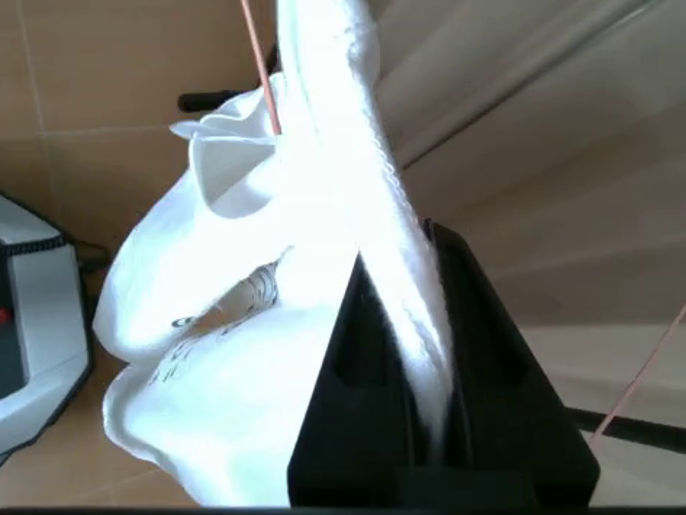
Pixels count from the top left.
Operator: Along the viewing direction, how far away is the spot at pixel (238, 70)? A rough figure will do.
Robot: Approximately 127 centimetres.
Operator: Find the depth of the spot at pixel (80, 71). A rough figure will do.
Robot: I'd say 113 centimetres.
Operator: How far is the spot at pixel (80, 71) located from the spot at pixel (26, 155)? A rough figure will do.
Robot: Estimated: 23 centimetres.
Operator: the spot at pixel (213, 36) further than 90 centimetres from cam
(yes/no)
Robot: Yes.
